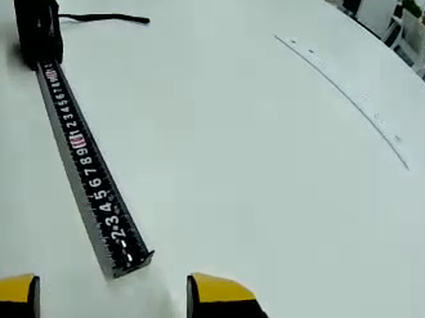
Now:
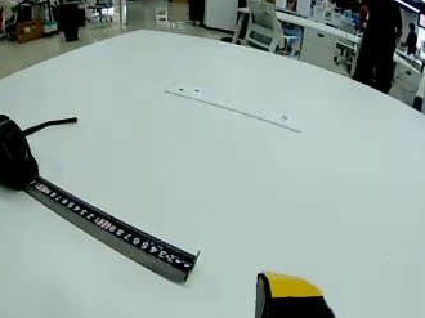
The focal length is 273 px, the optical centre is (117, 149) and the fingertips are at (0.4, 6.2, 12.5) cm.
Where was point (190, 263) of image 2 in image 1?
[137, 258]
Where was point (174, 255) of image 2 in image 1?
[124, 232]
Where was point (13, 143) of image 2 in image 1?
[42, 12]
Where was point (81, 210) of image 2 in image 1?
[68, 113]
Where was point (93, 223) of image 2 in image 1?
[66, 134]
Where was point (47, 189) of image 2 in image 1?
[54, 78]
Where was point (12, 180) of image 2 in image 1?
[28, 55]
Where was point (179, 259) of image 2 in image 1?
[127, 243]
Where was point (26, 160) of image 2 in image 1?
[50, 36]
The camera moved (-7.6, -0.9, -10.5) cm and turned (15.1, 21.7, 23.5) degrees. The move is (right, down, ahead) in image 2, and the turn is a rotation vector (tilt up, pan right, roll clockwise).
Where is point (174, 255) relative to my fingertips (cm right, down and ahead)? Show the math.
In image 1: (124, 232)
Lens distortion: small
Without the rotation = (124, 232) rotated by (-15.1, -21.7, -23.5) degrees = (69, 335)
Shift in x = 69 − 174 = -105 px
Pixels from centre = 69 − 117 = -48 px
Depth = (focal length × move right − pixels from centre × move ahead) / shift = (273 × (-7.6) − (-48) × (-10.5)) / (-105) = (-2074.8 − 504) / (-105) = -2578.8 / (-105) = 24.6 cm
Right of the camera ≈ 5.5 cm
Down from the camera ≈ 10.2 cm
Offset = (right, down, depth) − fingertips = (5.5, 10.2, 24.6) − (0.4, 6.2, 12.5) = (5.1, 4.0, 12.1) cm
Between the fingers? no
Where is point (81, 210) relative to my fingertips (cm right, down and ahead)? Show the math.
In image 1: (68, 113)
Lens distortion: small
Without the rotation = (68, 113) rotated by (-15.1, -21.7, -23.5) degrees = (-48, 235)
Shift in x = -48 − 81 = -129 px
Pixels from centre = -48 − 117 = -165 px
Depth = (focal length × move right − pixels from centre × move ahead) / shift = (273 × (-7.6) − (-165) × (-10.5)) / (-129) = (-2074.8 − 1732.5) / (-129) = -3807.3 / (-129) = 29.5 cm
Right of the camera ≈ -4.0 cm
Down from the camera ≈ 6.7 cm
Offset = (right, down, depth) − fingertips = (-4.0, 6.7, 29.5) − (0.4, 6.2, 12.5) = (-4.4, 0.5, 17.0) cm
Between the fingers? no
